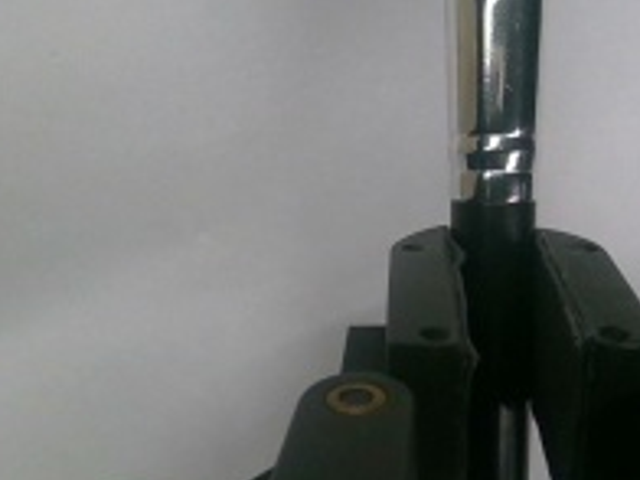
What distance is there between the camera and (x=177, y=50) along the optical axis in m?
0.143

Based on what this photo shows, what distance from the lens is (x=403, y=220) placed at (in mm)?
143

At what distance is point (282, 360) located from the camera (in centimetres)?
13.9

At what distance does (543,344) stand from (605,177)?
0.073 meters

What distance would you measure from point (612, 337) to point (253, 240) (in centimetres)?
8.1

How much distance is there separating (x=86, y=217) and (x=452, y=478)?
0.091 metres

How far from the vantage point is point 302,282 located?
14.1 cm

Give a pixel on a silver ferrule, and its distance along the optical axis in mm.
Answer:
(497, 53), 80 mm

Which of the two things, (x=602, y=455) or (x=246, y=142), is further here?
(x=246, y=142)

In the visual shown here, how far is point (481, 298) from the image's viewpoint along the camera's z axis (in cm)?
9.0

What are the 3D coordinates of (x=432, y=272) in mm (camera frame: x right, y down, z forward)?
(14, 4, 88)

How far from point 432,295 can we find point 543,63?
0.278 ft

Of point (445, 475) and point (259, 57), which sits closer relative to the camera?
point (445, 475)

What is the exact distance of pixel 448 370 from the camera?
2.92 inches

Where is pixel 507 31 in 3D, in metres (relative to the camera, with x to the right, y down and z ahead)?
(0.022, -0.024, 0.080)

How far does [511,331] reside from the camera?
0.090 meters

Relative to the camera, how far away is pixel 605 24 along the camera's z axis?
0.488 ft
